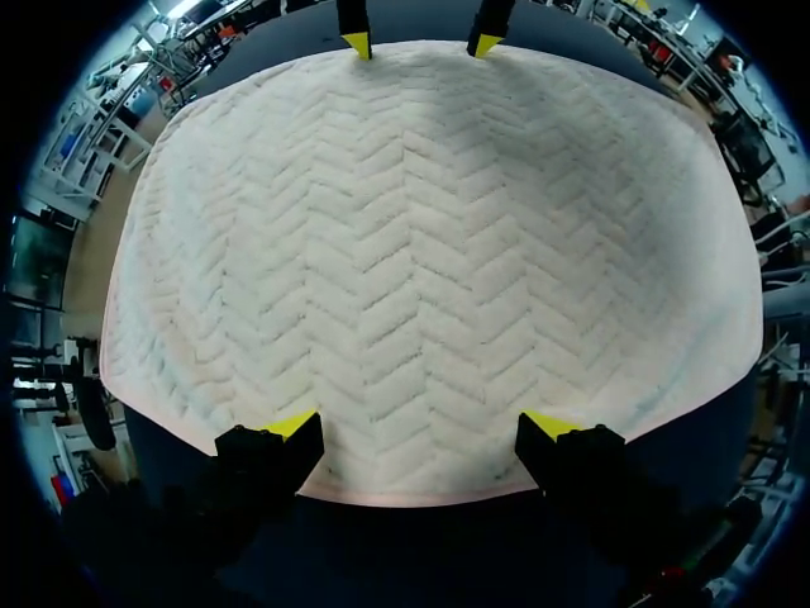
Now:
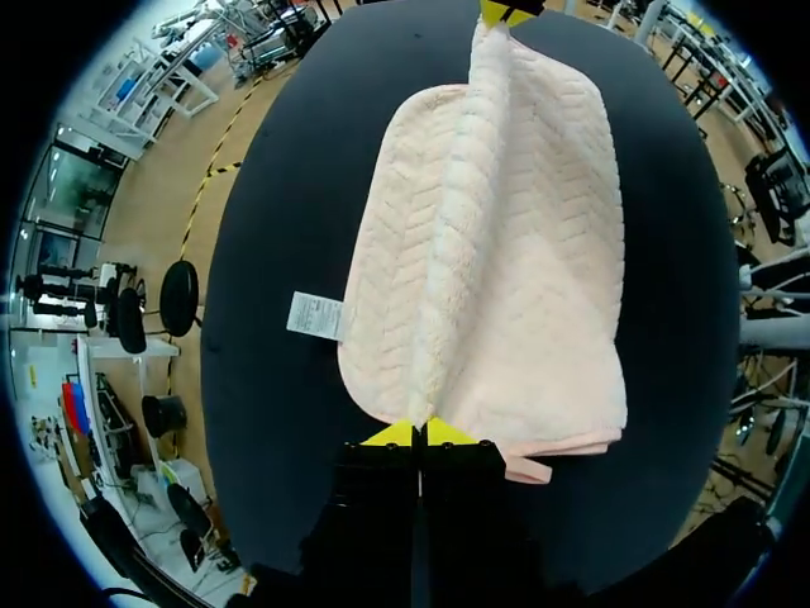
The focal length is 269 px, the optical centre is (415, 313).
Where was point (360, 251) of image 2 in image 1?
hidden
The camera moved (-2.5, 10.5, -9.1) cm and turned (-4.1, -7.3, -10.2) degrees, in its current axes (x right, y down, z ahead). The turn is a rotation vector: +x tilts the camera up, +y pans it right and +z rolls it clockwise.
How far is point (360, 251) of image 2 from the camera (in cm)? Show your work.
In image 1: hidden, so can't triangulate
Estimated depth: about 21.1 cm
